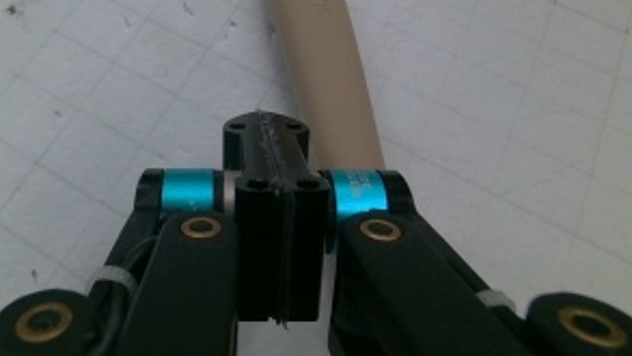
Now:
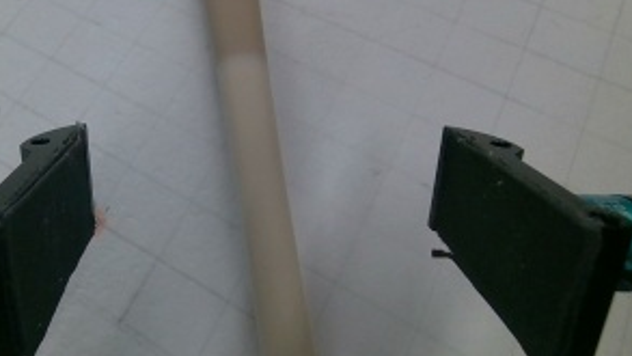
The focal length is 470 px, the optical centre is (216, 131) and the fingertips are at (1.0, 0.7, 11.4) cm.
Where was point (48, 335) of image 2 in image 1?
out of view
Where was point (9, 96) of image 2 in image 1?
[50, 254]
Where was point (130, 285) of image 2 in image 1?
out of view
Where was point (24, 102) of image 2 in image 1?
[70, 265]
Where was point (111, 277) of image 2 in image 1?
out of view
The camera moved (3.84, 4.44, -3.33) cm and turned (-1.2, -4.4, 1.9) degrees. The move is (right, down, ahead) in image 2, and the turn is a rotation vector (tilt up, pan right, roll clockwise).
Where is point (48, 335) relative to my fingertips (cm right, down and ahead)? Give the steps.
Match in image 1: out of view, so can't triangulate
Depth ≈ 13.3 cm
Right of the camera = (x − centre x) × depth ÷ focal length = (48 − 216) × 13.3 ÷ 470 = -4.8 cm
Down from the camera = (y − centre y) × depth ÷ focal length = (335 − 131) × 13.3 ÷ 470 = 5.8 cm
From the fingertips = (right, down, depth) − fingertips = (-4.8, 5.8, 13.3) − (1.0, 0.7, 11.4) = (-5.8, 5.1, 1.9) cm
If I closed now, would that point be between the fingertips? no
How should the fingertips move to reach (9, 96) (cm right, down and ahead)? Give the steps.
Match in image 1: (50, 254)
Lens distortion: small
With the camera's turn undone = (50, 254) rotated by (1.2, 4.4, -1.9) degrees = (94, 245)
Disparity in y = 245 − 96 = 149 px
Pixels from centre = 245 − 131 = 114 px
Depth = (focal length × move down − pixels from centre × move ahead) ÷ disparity = (470 × 4.44 − 114 × (-3.33)) ÷ 149 = (2086.8 − (-379.62)) ÷ 149 = 2466.42 ÷ 149 = 16.6 cm
Right of the camera = (x − centre x) × depth ÷ focal length = (9 − 216) × 16.6 ÷ 470 = -7.3 cm
Down from the camera = (y − centre y) × depth ÷ focal length = (96 − 131) × 16.6 ÷ 470 = -1.2 cm
From the fingertips = (right, down, depth) − fingertips = (-7.3, -1.2, 16.6) − (1.0, 0.7, 11.4) = (-8.3, -1.9, 5.2) cm
If I closed now, would that point be between the fingertips? no
